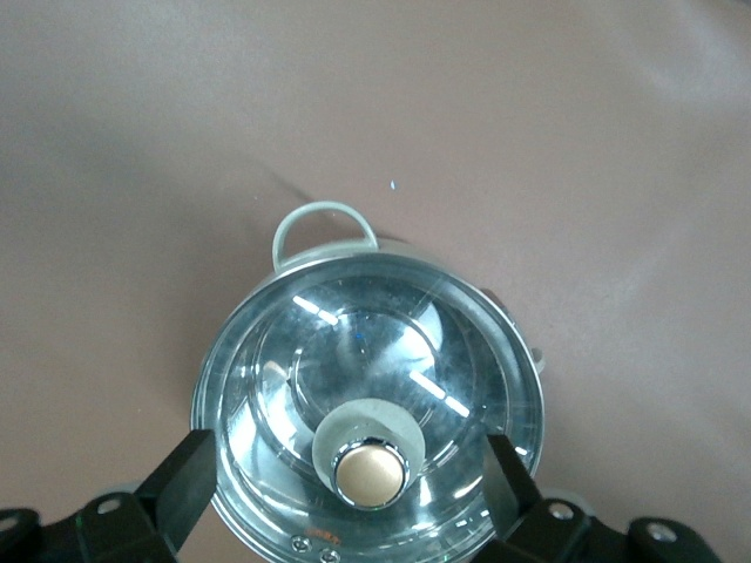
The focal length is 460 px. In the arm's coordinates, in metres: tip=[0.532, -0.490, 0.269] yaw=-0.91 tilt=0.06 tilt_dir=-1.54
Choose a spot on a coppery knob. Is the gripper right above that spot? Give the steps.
Coppery knob: at (370, 470)
Spot straight below the gripper: (354, 329)
Offset right in the picture ≈ 0.008 m
Offset up in the picture ≈ -0.050 m
Picture right, in the arm's axes = (cos(yaw), sin(yaw)) = (cos(-0.91), sin(-0.91)) = (0.614, -0.790)
Picture up, in the arm's axes = (-sin(yaw), cos(yaw)) = (0.790, 0.614)
Move = offset right × picture right + offset up × picture up = 0.008 × (0.614, -0.790) + (-0.050) × (0.790, 0.614) = (-0.035, -0.037) m
Goal = tip + move = (0.532, -0.490) + (-0.035, -0.037) = (0.497, -0.527) m
Distance to move = √((-0.035)² + (-0.037)²) = 0.051 m
Lined up (within 0.02 m)? 0.051 ≥ 0.02, so no
